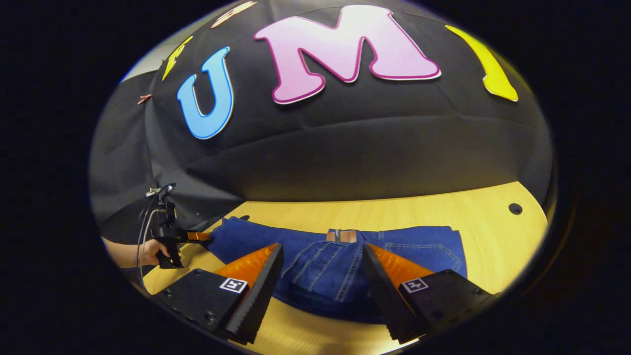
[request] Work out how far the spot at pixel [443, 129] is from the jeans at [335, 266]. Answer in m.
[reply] 0.37 metres
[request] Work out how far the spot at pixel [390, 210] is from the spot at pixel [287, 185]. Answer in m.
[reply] 0.31 metres
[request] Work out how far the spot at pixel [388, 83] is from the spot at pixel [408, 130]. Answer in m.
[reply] 0.12 metres
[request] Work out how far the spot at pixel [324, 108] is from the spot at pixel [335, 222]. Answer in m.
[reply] 0.31 metres
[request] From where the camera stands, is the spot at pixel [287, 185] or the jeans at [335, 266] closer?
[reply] the jeans at [335, 266]
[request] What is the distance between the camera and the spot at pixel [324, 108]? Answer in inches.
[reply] 12 inches
